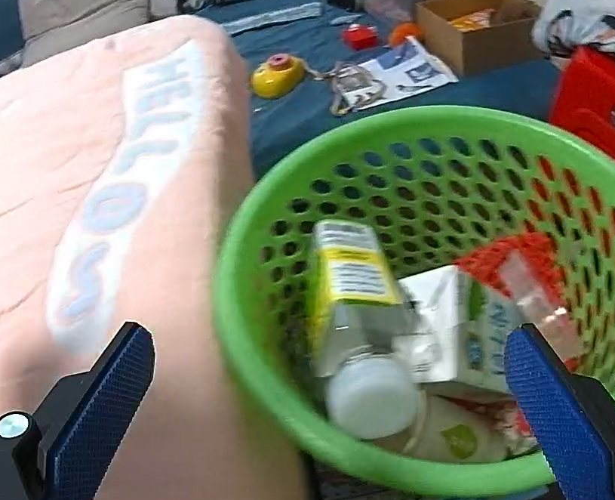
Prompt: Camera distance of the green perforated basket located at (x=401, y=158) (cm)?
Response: Looks like 34.7 cm.

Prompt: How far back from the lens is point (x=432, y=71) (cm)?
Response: It's about 90.9 cm away.

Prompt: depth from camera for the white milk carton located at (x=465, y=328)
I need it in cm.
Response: Approximately 23.4 cm.

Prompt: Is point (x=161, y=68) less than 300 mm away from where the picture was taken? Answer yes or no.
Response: No.

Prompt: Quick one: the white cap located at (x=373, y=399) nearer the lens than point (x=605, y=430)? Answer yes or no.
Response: No.

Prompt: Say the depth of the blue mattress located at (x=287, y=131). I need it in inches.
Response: It's about 34.6 in away.

